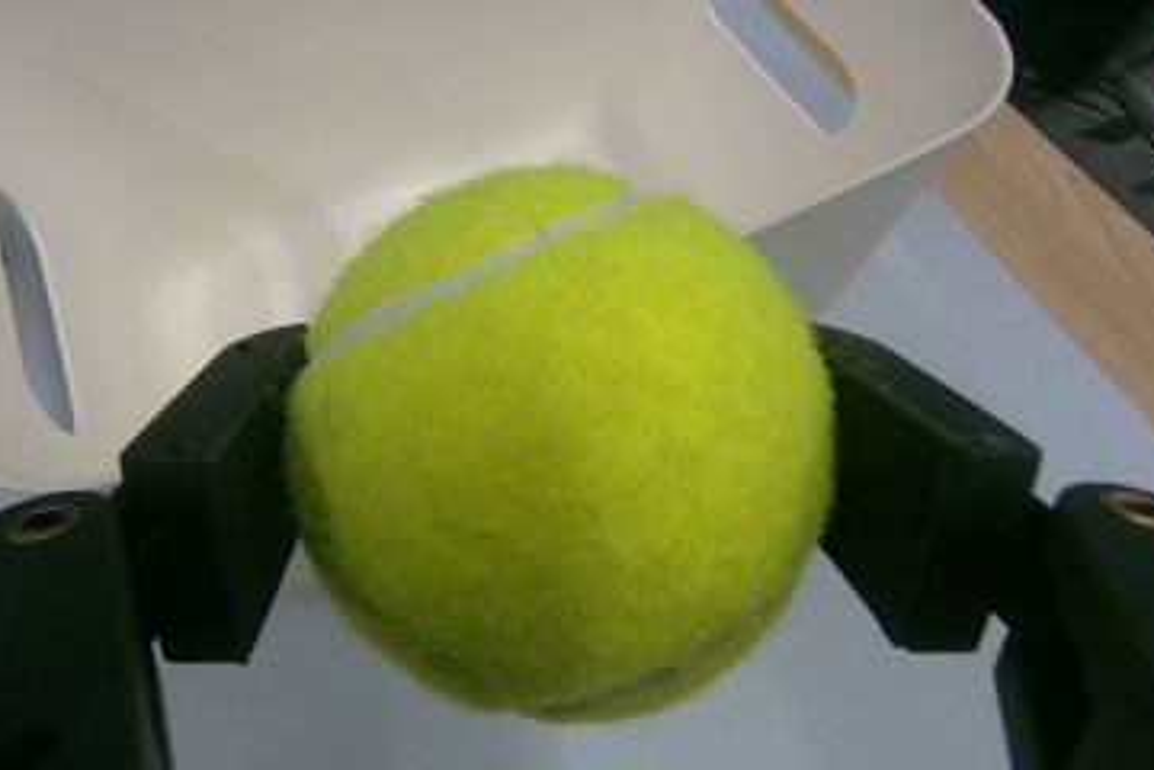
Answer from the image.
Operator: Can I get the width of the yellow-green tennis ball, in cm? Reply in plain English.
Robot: Approximately 6.4cm.
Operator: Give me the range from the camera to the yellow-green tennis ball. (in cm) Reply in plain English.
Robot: Maybe 7.0cm.
